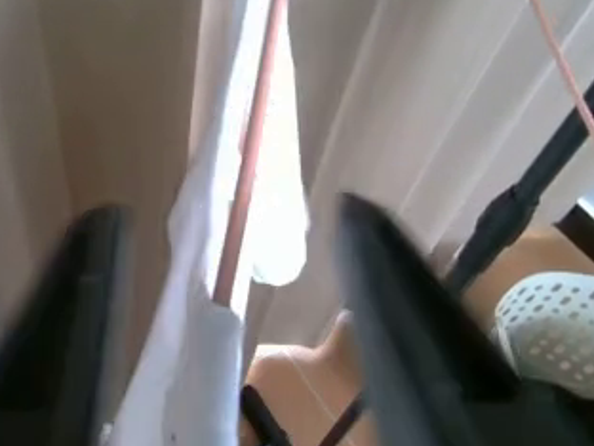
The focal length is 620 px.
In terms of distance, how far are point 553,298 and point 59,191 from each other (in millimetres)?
1008

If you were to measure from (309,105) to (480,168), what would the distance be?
53.2 cm

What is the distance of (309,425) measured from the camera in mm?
1276

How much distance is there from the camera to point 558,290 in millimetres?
1260

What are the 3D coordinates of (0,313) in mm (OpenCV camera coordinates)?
(-291, 89, 575)

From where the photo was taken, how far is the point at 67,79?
0.472 m

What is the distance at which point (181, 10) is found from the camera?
0.435 m

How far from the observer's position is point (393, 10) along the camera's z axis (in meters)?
0.687

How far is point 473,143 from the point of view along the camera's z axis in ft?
3.326

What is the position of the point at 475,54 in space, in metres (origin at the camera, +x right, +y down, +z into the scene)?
(0.199, -0.194, 0.779)

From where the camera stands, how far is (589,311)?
4.238 ft

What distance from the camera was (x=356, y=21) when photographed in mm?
570

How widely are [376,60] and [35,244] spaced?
42.1cm

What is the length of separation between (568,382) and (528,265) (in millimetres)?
344

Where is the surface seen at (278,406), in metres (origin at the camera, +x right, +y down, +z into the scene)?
(-0.041, 0.378, 1.289)

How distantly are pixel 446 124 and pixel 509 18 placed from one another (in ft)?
0.511

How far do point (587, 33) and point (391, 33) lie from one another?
35.9 centimetres

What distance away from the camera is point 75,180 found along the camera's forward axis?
1.851 feet
